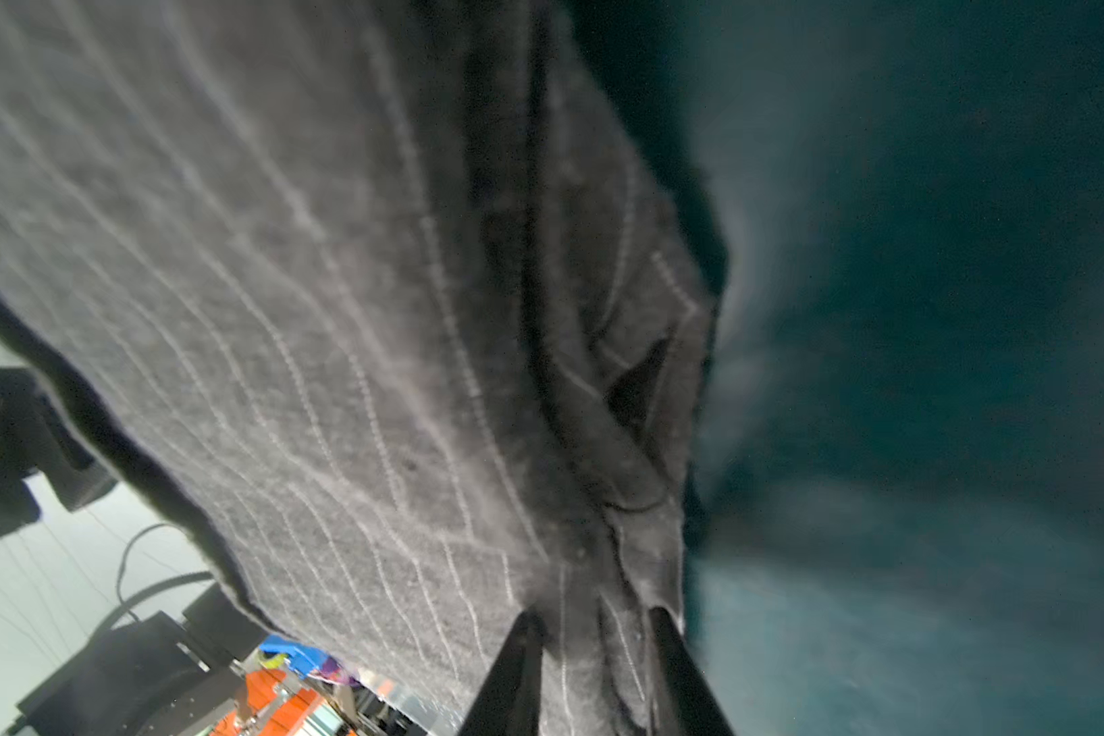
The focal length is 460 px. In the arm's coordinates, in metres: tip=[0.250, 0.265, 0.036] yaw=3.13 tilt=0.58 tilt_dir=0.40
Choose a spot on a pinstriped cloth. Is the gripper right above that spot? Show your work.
Pinstriped cloth: pixel (189, 181)
Where the gripper would land: (573, 636)
Error right in the image ~ -0.038 m
Error up in the image ~ 0.084 m
Image right, in the arm's axes = (cos(yaw), sin(yaw)) = (cos(3.13), sin(3.13)) = (-1.000, 0.012)
Image up, in the arm's axes = (-sin(yaw), cos(yaw)) = (-0.012, -1.000)
Move = error right * image right + error up * image up = -0.038 * (-1.000, 0.012) + 0.084 * (-0.012, -1.000) = (0.037, -0.084) m
Target = tip + move = (0.250, 0.265) + (0.037, -0.084) = (0.287, 0.181) m
Length of the move = sqrt(0.037**2 + (-0.084)**2) = 0.092 m
Lined up (within 0.02 m)? 0.092 >= 0.02, so no
